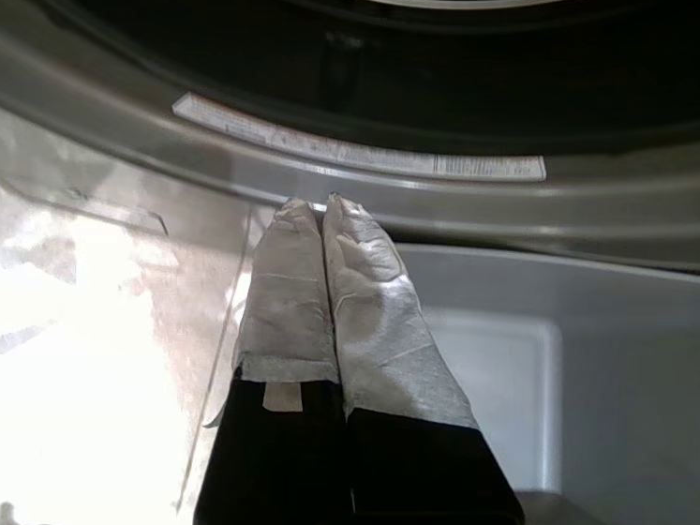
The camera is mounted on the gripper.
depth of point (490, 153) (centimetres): 37
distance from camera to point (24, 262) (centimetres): 64
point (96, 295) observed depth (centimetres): 66
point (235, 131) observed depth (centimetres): 40
